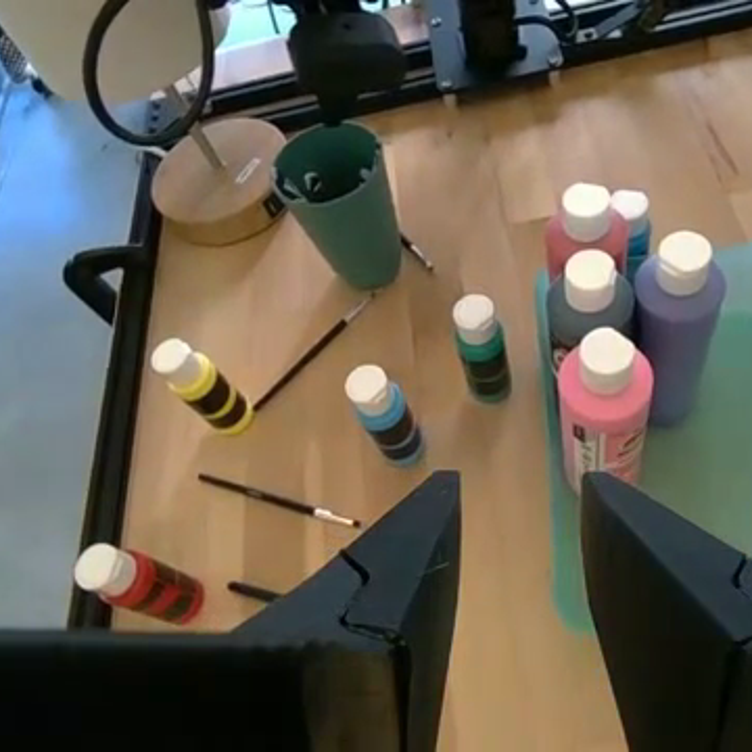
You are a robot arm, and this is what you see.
Q: Suppose a robot labels objects in order along a horizontal pass, and the teal cup at (331,176) gets a later label than the large white cylinder at (149,51). Did it start at the right or left?
A: left
Q: If I'm facing the camera, should I look to my left or right of the large white cylinder at (149,51) to find the teal cup at (331,176)?
A: left
Q: Treating the image as a 2D array with row 0 at the bottom, is the large white cylinder at (149,51) in a lower-numbered row than the teal cup at (331,176)?
A: no
